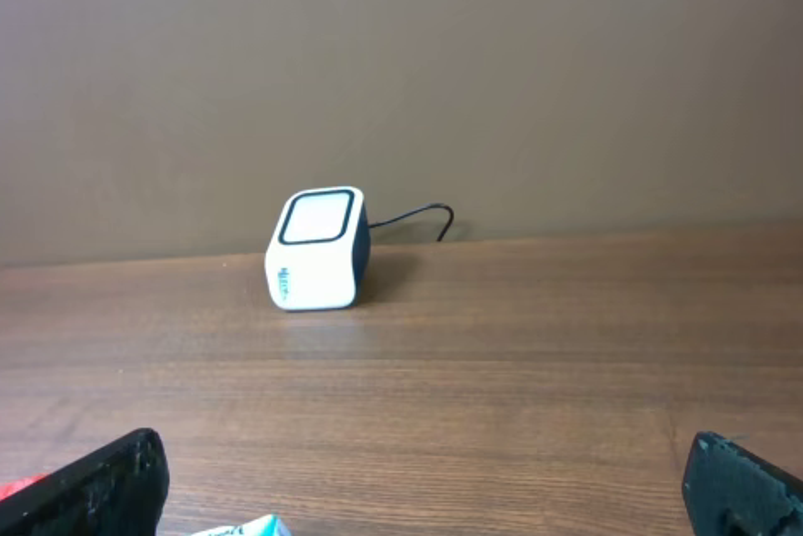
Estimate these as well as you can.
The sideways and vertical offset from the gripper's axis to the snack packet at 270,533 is 76 mm left and 159 mm down.
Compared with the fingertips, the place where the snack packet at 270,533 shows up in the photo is lower.
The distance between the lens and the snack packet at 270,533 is 260 mm.
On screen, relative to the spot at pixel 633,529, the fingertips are higher.
